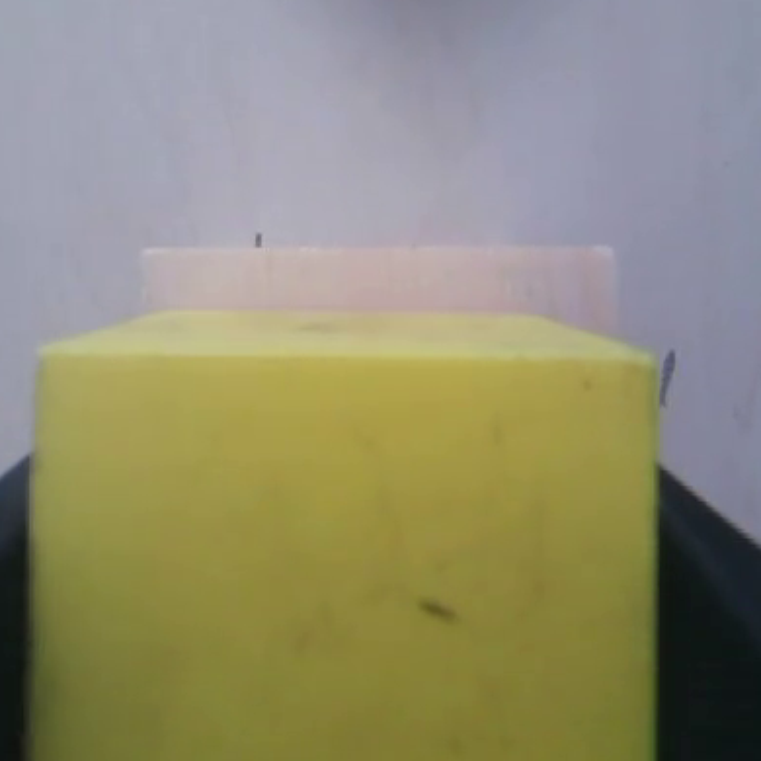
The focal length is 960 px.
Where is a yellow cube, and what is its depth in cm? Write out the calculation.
Pixel: (336, 541)
Edges: (32, 539), (654, 539)
Apparent size = 654 − 32 = 622 px
Real size ≈ 5.3 cm
Depth = focal length × real size / apparent size = 960 × 5.3 / 622 = 8.2 cm
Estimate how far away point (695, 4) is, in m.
0.24
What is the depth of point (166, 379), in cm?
8.1
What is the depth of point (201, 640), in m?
0.08
